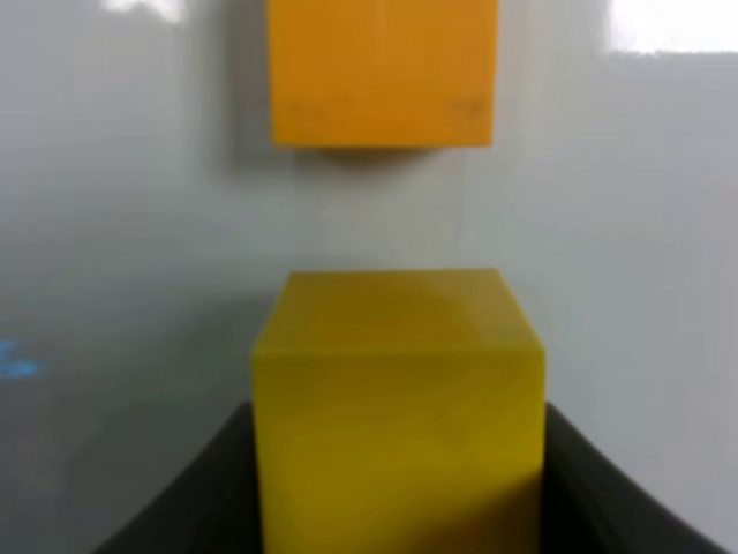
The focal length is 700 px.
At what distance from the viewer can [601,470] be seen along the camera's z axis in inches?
4.57

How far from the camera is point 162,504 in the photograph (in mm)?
105

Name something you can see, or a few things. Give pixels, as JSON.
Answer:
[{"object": "yellow cube", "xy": [398, 405]}]

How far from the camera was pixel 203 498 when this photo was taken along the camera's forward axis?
111 mm

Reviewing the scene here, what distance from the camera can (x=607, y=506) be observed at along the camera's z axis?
0.111 meters
